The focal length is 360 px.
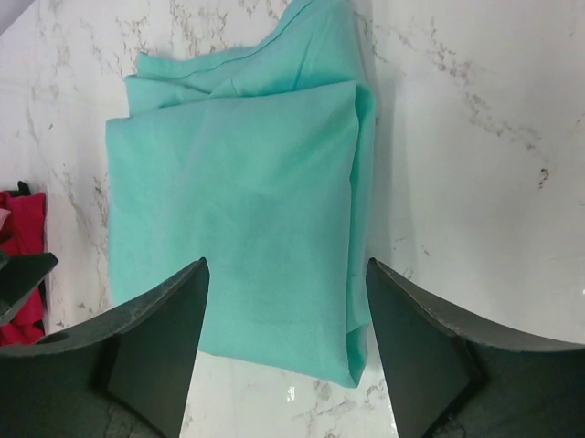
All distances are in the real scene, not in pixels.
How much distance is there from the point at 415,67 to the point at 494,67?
0.123ft

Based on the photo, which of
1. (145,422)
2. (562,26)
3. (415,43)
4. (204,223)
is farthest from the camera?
(204,223)

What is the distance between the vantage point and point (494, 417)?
60mm

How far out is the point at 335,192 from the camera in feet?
0.632

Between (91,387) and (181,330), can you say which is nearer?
(91,387)

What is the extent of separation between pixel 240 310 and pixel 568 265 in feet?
0.543

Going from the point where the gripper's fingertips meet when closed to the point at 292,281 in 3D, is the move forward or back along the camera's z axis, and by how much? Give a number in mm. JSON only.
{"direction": "forward", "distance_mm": 47}

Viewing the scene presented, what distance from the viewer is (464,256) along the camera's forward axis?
17.7cm

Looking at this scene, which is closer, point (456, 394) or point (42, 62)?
point (456, 394)

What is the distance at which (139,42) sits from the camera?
33.1 cm

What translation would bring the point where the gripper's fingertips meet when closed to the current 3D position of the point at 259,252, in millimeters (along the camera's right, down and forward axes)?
(-17, -2, 59)

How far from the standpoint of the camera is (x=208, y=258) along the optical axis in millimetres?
230

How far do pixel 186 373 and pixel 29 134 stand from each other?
0.517 m

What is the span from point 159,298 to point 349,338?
12.5cm

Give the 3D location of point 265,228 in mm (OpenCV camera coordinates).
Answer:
(-15, 5, 207)

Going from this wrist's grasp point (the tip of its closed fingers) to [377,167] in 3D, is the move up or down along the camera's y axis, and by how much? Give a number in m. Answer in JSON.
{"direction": "up", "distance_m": 0.050}

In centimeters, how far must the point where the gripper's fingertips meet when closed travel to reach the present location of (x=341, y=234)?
5.0

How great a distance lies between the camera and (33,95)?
1.551 feet

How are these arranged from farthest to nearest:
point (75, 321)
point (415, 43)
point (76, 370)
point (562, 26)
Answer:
point (75, 321)
point (415, 43)
point (562, 26)
point (76, 370)

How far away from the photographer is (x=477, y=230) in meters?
0.173

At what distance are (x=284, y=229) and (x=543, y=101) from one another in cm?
13.6

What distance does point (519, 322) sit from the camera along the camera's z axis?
0.164m

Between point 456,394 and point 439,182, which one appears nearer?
point 456,394

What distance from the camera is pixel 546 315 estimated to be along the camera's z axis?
158 millimetres

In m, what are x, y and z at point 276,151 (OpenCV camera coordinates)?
(-0.008, -0.039, 0.204)

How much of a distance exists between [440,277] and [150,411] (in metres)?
0.148

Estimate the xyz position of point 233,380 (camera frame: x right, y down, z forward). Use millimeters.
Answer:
(-44, 123, 272)
